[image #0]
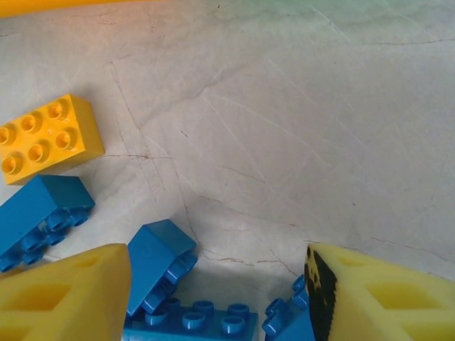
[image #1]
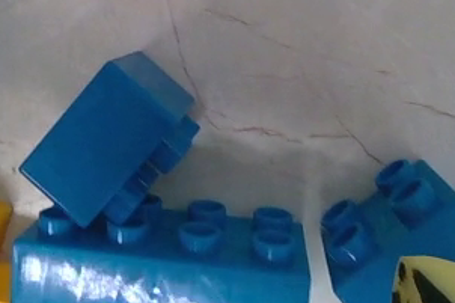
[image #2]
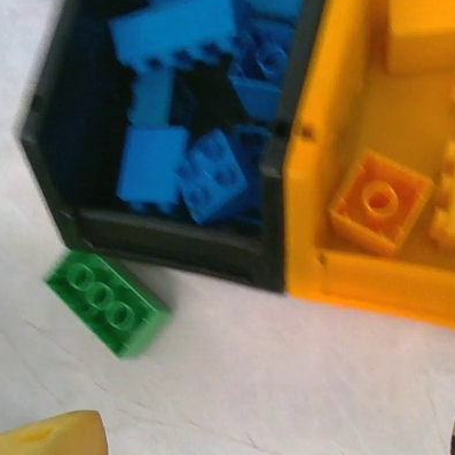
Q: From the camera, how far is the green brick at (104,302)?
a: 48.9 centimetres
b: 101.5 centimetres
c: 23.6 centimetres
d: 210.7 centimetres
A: c
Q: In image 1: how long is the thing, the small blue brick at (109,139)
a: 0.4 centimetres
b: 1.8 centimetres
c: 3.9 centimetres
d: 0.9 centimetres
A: c
